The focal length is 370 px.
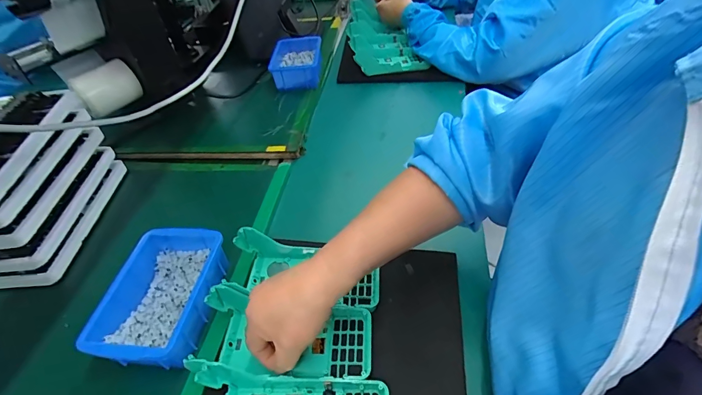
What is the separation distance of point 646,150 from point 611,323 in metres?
0.101

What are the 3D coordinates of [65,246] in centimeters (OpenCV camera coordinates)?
(-37.6, 6.5, 48.6)

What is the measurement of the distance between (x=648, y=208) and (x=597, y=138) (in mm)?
61

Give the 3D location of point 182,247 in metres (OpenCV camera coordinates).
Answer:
(-0.205, 0.062, 0.451)

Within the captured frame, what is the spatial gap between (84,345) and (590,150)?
0.453 m

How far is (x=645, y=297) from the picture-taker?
0.529 feet

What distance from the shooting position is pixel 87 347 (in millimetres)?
342

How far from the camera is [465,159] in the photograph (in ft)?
1.119

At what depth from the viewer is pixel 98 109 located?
2.219 ft

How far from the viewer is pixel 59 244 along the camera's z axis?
479mm

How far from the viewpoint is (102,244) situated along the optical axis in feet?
1.720

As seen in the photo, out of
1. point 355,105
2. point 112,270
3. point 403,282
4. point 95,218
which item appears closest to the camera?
point 403,282

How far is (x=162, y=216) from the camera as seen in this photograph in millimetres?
560

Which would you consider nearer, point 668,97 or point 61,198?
point 668,97

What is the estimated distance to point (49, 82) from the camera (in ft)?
2.253

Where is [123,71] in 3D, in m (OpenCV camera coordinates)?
(-0.406, -0.225, 0.659)

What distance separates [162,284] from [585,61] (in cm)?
47.4

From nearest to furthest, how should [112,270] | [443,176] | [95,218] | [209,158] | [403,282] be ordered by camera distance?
1. [443,176]
2. [403,282]
3. [112,270]
4. [95,218]
5. [209,158]

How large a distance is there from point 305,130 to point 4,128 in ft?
1.313

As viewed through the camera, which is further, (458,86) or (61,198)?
(458,86)

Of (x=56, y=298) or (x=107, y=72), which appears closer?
(x=56, y=298)

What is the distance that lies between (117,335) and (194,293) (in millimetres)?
92

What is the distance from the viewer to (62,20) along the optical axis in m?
0.549
